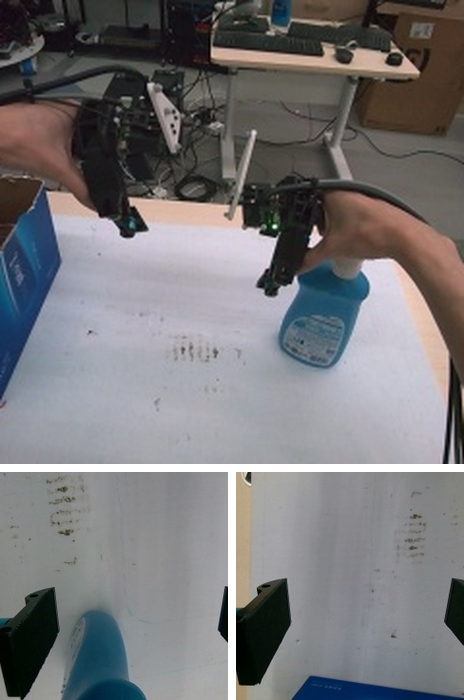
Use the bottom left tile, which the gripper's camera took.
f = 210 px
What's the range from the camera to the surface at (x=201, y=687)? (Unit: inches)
approx. 11.2 in
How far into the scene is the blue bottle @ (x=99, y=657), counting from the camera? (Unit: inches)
approx. 5.3 in
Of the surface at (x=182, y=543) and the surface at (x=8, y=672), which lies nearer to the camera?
the surface at (x=8, y=672)
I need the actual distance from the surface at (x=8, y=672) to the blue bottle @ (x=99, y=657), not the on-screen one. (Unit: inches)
approx. 3.0 in
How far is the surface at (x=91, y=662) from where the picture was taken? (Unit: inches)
approx. 5.1 in
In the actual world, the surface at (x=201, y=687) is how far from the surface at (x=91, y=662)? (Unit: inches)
approx. 8.9 in
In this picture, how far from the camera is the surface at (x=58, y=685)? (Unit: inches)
approx. 10.1 in
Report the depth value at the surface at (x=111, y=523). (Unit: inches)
approx. 9.3 in
